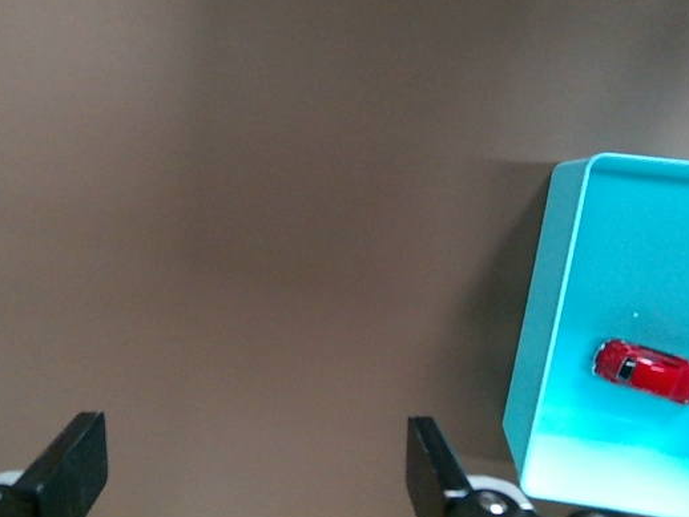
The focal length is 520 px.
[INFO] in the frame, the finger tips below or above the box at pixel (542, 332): below
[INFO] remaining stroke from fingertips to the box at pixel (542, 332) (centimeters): 30
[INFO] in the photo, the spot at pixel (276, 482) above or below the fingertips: below
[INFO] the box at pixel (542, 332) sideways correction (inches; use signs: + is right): 10
